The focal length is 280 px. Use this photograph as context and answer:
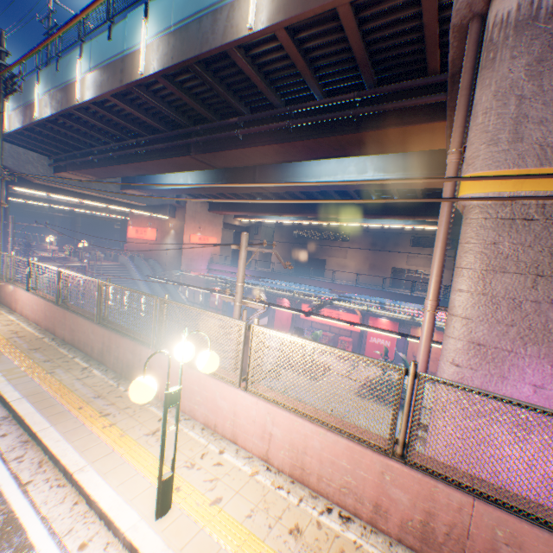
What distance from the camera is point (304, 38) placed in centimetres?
775

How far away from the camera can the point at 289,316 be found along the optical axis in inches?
1212

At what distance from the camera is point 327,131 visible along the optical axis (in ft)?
32.9

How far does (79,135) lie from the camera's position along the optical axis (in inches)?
674

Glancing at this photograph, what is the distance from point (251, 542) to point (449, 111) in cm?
896

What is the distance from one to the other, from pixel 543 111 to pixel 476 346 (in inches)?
139

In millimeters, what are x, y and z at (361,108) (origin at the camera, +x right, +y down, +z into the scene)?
(2780, -5489, 9031)

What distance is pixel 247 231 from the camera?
45.8 metres

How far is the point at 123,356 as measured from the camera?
6824mm

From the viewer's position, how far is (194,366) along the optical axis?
540 centimetres

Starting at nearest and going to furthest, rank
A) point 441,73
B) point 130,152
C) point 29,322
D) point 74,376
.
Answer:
point 74,376 → point 441,73 → point 29,322 → point 130,152

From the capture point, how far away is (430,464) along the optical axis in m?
3.57

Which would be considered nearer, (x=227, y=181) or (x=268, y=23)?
(x=268, y=23)

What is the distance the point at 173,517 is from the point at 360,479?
2.49m

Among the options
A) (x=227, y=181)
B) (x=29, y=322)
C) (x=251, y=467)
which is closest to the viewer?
(x=251, y=467)

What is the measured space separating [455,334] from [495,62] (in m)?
4.27

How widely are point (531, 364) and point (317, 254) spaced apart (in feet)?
158

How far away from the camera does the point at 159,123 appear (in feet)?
46.0

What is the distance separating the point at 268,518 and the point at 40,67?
22204 mm

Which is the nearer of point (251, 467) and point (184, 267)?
point (251, 467)

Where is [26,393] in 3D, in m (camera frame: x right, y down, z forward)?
(-5.23, 2.45, 5.79)

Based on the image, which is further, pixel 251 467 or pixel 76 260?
pixel 76 260

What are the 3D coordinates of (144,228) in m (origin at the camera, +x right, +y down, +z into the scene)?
(-17.98, -6.54, 37.72)
